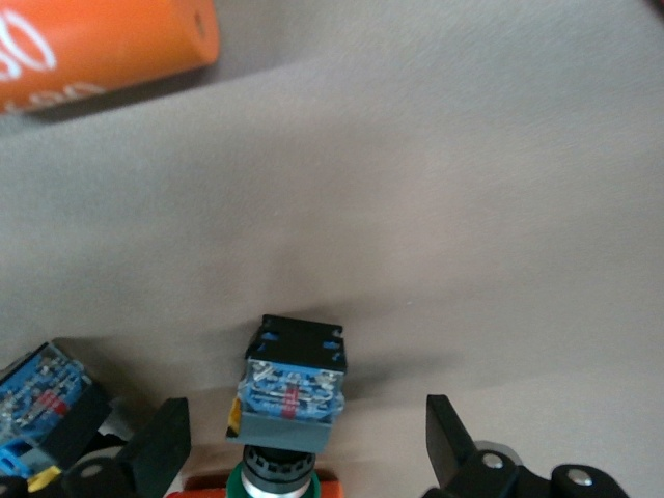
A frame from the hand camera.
Prompt: Which way should the end effector shift to line up with the orange cylinder near column 67, row 51, left or right?
Response: Confirmed: left.

Prompt: Say whether I should move up or down, in my camera's view, to point at the orange cylinder near column 67, row 51.
Response: Up, as the camera sees it.

